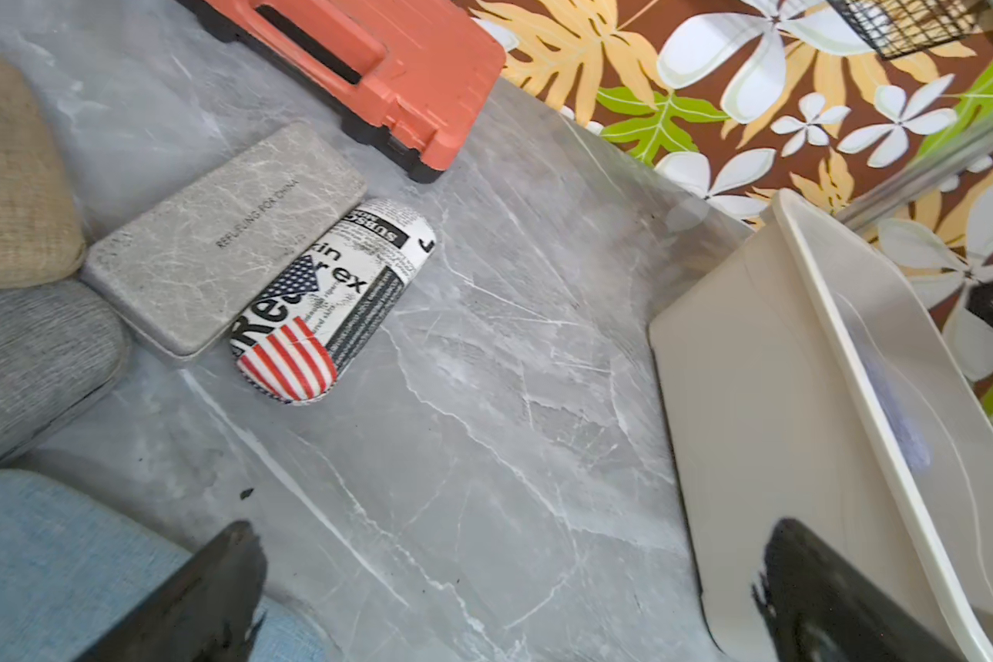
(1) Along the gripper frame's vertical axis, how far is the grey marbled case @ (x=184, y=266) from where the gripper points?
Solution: Move the gripper 3.5 cm down.
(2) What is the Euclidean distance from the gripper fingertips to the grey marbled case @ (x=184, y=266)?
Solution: About 24.4 cm from the grey marbled case.
